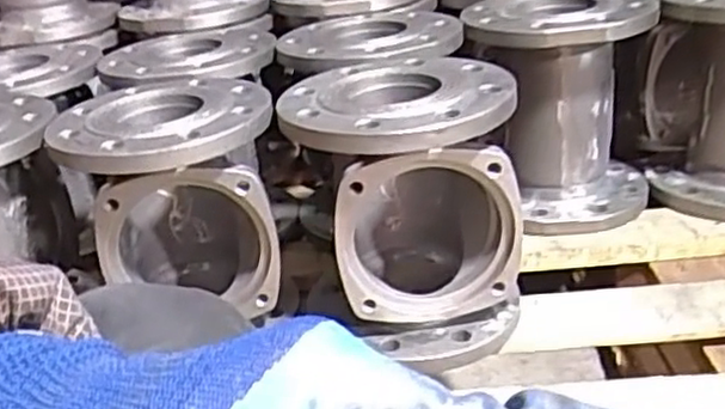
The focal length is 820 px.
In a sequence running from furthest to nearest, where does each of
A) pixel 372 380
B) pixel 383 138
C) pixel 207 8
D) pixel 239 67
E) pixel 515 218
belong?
pixel 207 8, pixel 239 67, pixel 515 218, pixel 383 138, pixel 372 380

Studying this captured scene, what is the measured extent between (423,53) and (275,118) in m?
0.178

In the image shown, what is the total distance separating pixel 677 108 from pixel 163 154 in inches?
23.05

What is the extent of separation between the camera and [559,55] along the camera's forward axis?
0.819m

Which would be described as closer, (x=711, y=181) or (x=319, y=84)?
(x=319, y=84)

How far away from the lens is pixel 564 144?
0.880 metres

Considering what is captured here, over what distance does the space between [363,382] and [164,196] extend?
2.073ft

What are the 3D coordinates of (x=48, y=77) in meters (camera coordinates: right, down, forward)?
(-0.325, -0.132, 0.823)

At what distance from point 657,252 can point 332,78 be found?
0.380 meters

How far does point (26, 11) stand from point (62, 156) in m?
0.431

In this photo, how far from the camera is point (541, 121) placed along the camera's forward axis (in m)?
0.876

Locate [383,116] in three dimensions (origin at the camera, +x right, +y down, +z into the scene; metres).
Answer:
(0.016, -0.067, 0.630)

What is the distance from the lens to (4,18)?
989 mm

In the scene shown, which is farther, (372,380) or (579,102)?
(579,102)

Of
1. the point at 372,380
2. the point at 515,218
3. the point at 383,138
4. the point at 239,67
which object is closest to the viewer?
the point at 372,380

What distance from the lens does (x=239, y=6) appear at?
985 mm

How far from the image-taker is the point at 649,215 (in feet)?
2.890

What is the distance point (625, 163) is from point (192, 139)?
55.7 cm

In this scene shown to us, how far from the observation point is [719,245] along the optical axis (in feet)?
2.776

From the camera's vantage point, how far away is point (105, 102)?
2.447ft

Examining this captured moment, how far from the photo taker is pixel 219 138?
636 mm

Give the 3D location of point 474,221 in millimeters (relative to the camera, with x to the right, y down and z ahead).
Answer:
(103, 16, 768)

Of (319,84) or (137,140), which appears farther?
(319,84)
